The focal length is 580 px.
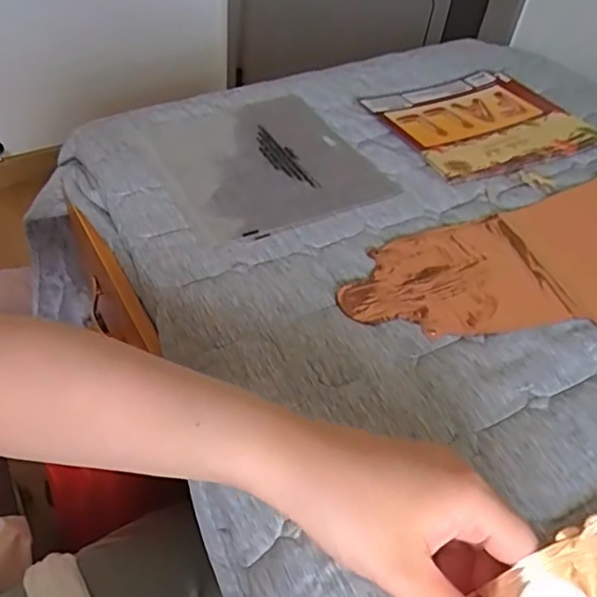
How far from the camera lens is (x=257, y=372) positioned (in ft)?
1.290

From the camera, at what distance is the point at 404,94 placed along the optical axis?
0.695 metres

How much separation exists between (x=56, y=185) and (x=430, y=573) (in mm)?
522

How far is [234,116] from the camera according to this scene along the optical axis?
0.623 meters

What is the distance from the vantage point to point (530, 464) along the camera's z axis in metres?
0.371

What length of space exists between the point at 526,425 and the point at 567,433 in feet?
0.086

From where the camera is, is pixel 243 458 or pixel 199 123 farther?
pixel 199 123

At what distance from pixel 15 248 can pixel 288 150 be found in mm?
1295

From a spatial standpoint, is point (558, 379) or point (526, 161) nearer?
point (558, 379)

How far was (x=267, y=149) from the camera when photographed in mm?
591

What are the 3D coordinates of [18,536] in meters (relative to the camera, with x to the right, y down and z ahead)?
(-0.290, 0.246, 0.575)

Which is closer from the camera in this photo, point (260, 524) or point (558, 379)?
point (260, 524)

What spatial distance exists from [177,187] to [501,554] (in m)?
0.389

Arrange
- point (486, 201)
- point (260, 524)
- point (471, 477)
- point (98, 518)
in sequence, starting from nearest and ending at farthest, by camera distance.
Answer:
point (471, 477) < point (260, 524) < point (486, 201) < point (98, 518)

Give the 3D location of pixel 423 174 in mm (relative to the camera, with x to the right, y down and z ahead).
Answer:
(122, -122, 586)

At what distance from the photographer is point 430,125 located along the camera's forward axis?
0.645 metres

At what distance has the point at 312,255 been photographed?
1.617 ft

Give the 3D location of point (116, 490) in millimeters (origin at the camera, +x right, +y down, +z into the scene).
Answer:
(-199, 210, 617)

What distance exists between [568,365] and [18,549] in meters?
0.535

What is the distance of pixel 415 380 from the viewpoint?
40.7 cm

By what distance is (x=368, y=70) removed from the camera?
71.9cm

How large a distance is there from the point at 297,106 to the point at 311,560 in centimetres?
48.4

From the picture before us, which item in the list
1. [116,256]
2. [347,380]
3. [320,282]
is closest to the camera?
[347,380]
